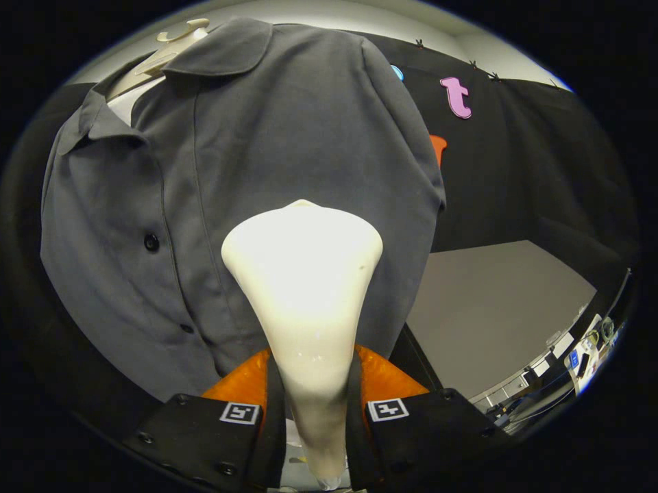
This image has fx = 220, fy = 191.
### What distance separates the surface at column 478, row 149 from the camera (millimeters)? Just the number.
855

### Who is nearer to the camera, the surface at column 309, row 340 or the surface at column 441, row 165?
surface at column 309, row 340

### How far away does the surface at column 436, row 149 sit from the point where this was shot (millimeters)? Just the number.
854

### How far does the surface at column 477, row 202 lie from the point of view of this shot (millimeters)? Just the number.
1006

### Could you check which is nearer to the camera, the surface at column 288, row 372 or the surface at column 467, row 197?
surface at column 288, row 372

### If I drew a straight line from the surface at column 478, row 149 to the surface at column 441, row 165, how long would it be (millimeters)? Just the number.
296

